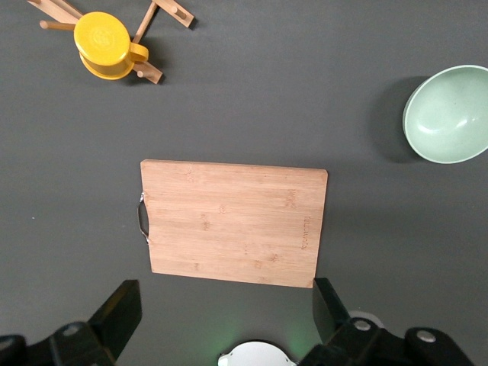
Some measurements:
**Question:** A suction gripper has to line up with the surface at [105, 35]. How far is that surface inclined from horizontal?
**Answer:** 28 degrees.

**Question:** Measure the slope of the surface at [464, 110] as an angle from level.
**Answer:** 21 degrees.

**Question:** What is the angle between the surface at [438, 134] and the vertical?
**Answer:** 67 degrees.

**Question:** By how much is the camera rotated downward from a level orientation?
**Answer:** 71 degrees.

